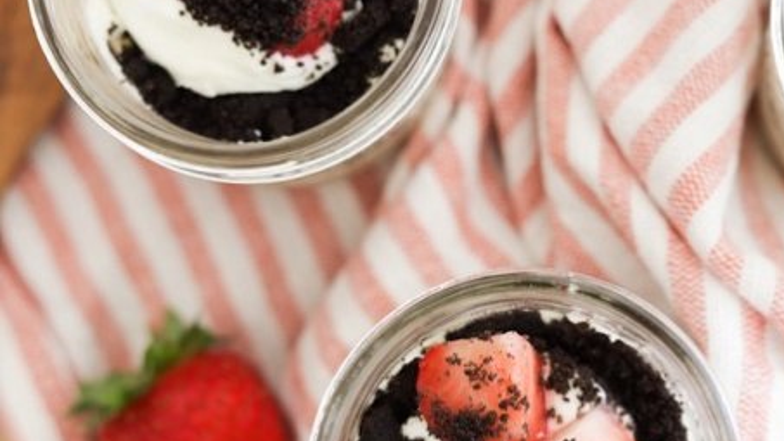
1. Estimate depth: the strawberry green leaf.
I'd estimate 0.415 metres.
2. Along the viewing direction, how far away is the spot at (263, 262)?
The depth is 0.428 metres.
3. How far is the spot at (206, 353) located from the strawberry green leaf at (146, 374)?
Somewhere around 0.013 metres.
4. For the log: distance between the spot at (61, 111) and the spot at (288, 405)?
Looks like 0.075 metres.
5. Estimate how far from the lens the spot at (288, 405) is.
I'd estimate 0.424 metres.
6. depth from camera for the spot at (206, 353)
The camera is 0.419 metres from the spot at (206, 353).
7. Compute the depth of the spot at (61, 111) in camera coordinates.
About 0.429 metres.
